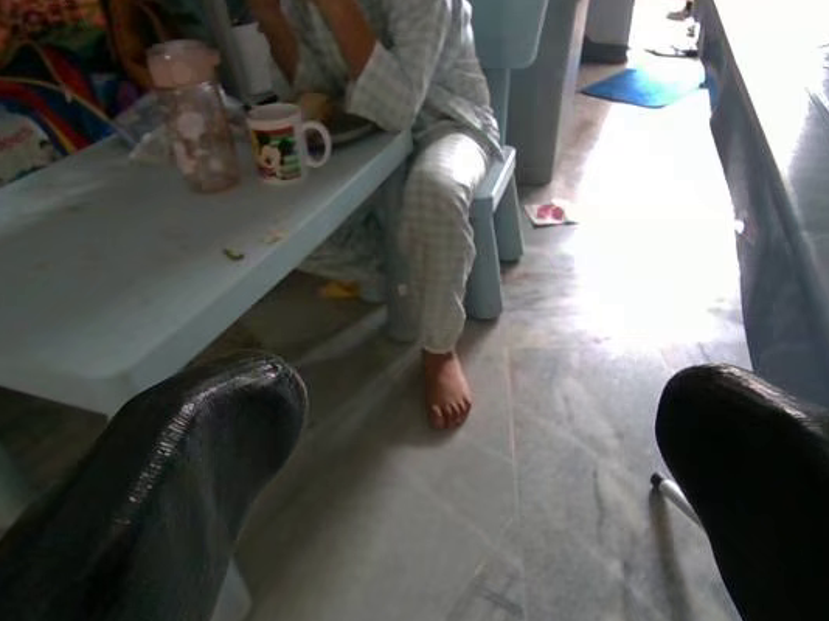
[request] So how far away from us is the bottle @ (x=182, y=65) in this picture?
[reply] The range from the camera to the bottle @ (x=182, y=65) is 82.0 cm.
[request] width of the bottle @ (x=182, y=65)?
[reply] A grasp on the bottle @ (x=182, y=65) requires a jaw opening of about 7.9 cm.
